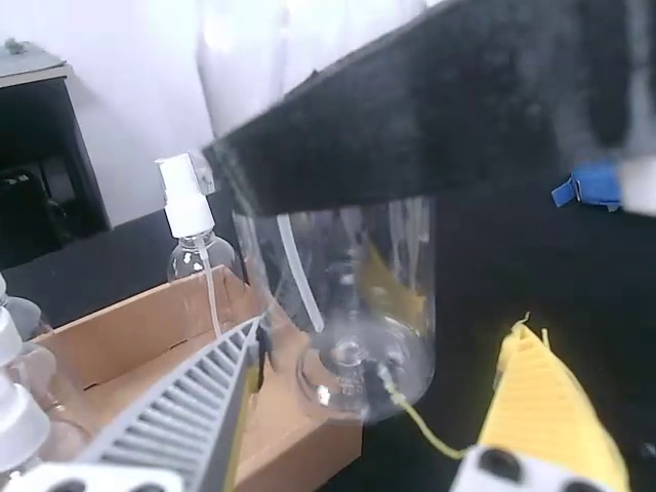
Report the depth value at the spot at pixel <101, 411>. about 11.6 inches
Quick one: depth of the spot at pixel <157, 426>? about 3.3 inches
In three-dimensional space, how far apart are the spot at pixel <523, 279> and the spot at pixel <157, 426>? about 14.8 inches
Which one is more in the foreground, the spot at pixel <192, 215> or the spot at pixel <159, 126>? the spot at pixel <192, 215>
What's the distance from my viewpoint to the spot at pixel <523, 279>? about 15.7 inches
